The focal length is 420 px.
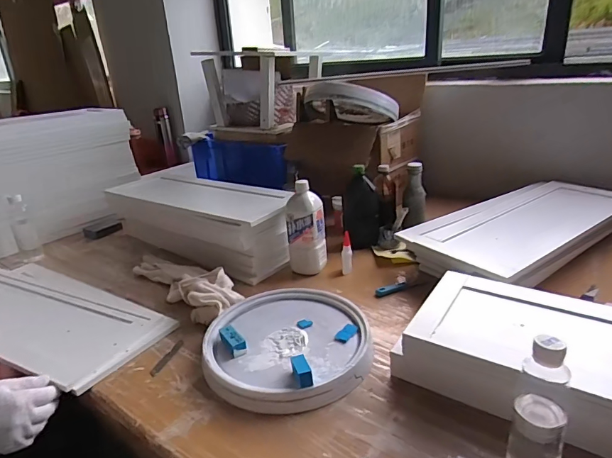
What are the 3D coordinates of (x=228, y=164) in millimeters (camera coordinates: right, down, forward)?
(-333, -275, 1792)

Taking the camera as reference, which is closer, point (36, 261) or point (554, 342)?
point (554, 342)

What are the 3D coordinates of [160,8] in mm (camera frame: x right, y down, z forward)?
(-701, -1062, 2008)

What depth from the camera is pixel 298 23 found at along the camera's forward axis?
2.016 m

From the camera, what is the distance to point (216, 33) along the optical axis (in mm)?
2239

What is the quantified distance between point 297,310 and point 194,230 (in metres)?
0.437

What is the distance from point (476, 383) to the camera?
589mm

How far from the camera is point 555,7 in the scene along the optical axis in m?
1.430

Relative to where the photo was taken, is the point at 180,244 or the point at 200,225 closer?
the point at 200,225

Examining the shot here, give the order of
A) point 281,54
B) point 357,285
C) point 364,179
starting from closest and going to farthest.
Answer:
1. point 357,285
2. point 364,179
3. point 281,54

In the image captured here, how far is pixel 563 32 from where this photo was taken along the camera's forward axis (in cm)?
143.9

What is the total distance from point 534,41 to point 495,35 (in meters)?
0.131

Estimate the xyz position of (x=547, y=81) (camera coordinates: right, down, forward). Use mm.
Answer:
(818, -501, 1414)

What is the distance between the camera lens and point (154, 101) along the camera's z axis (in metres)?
2.250

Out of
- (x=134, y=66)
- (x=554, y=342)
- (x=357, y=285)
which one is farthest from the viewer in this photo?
(x=134, y=66)

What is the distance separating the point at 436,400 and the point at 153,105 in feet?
6.977

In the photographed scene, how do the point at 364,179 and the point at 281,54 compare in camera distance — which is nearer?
the point at 364,179

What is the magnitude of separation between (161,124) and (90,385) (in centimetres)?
170.1

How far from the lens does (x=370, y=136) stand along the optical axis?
128.7cm

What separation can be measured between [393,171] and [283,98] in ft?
1.786

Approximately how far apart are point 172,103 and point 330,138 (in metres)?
1.114

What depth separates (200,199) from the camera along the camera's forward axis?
126.4 centimetres

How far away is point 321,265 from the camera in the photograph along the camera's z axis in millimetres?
1068
